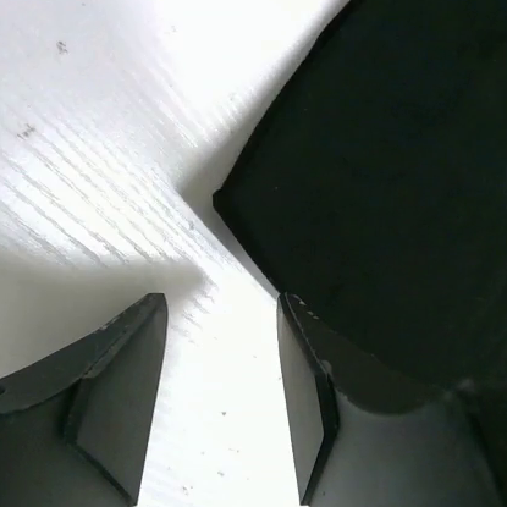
- fingertips to the black fabric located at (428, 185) along approach axis: 0.092m.
- the black fabric L/R of the fingertips: Right.
